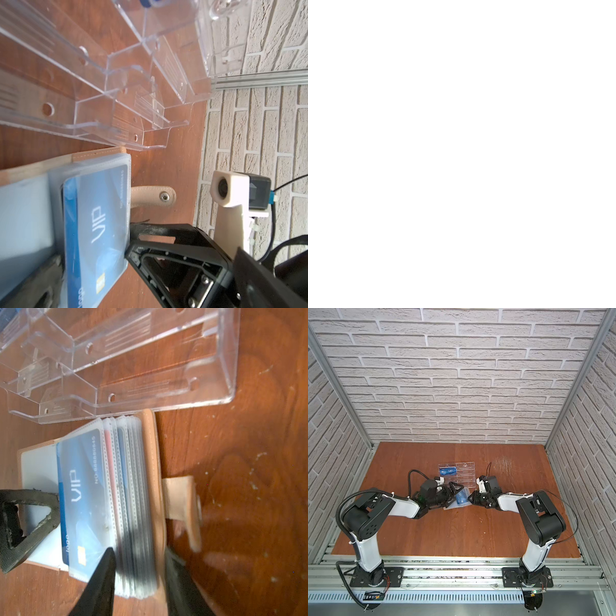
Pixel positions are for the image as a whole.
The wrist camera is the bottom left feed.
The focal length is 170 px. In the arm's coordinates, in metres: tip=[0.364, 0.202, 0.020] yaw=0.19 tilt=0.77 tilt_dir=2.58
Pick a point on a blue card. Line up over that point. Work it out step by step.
Blue card: at (80, 494)
Spot straight below the gripper: (142, 557)
Offset right in the image ~ -0.033 m
Offset up in the image ~ 0.032 m
Image right, in the arm's axes = (cos(yaw), sin(yaw)) = (cos(0.19), sin(0.19)) = (0.982, 0.189)
Image up, in the arm's axes = (-sin(yaw), cos(yaw)) = (-0.189, 0.982)
Move = offset right * image right + offset up * image up = -0.033 * (0.982, 0.189) + 0.032 * (-0.189, 0.982) = (-0.038, 0.025) m
Target = tip + move = (0.364, 0.202) + (-0.038, 0.025) = (0.326, 0.227) m
Length of the move = sqrt((-0.038)**2 + 0.025**2) = 0.045 m
Lined up to begin with (within 0.02 m)? 0.045 >= 0.02, so no
